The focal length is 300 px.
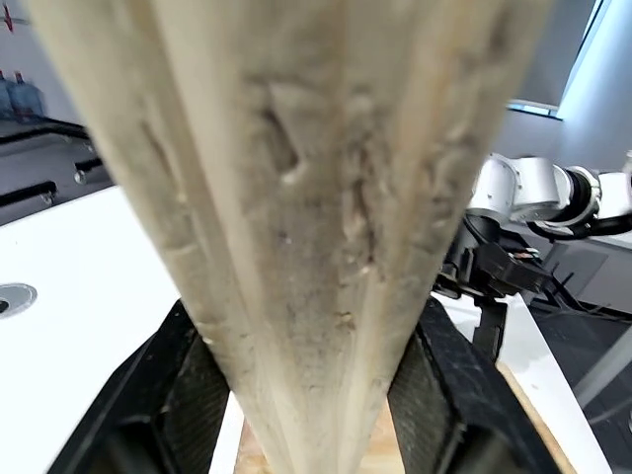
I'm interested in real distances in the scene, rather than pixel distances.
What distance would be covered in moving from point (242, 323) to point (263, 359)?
0.012 meters

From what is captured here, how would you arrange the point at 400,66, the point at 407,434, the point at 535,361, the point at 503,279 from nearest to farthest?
the point at 400,66, the point at 407,434, the point at 503,279, the point at 535,361

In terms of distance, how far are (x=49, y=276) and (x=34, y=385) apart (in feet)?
0.419

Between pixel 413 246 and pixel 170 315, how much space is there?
53 mm

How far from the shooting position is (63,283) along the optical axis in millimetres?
299

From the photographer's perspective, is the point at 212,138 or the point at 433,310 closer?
the point at 212,138

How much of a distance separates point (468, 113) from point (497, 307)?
29.9 cm

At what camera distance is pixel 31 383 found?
8.59 inches

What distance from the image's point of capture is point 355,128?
38 mm

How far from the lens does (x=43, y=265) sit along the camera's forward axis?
31.2cm

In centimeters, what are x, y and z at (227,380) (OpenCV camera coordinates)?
(-2.1, 2.9, 7.2)

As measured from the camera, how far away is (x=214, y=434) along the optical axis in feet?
0.225

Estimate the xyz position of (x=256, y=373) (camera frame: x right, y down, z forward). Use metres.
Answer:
(-0.014, 0.026, 0.068)

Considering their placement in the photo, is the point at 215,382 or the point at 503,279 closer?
the point at 215,382

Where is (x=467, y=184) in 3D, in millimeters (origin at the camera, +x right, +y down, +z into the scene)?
(22, -11, 44)

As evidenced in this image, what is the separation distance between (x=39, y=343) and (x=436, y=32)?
334 mm

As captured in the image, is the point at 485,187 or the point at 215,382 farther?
the point at 485,187

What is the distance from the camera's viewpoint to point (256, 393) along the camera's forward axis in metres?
0.073

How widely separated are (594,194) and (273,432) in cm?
37.9

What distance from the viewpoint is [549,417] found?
0.291 metres

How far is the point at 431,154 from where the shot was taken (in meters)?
0.040

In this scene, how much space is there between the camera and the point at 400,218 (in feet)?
0.150

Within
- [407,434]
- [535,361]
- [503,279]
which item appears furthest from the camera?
[535,361]
